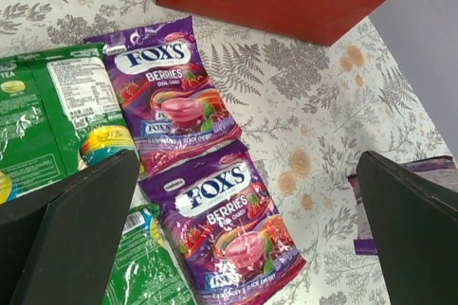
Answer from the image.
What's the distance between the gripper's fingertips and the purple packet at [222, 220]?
Close to 26.7 centimeters.

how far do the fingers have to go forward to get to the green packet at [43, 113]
Close to 13.3 centimeters.

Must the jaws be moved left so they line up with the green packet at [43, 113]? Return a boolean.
True

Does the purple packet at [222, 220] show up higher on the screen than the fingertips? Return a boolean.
False.

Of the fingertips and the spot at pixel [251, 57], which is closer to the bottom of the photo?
The fingertips are closer to the bottom edge than the spot at pixel [251, 57].

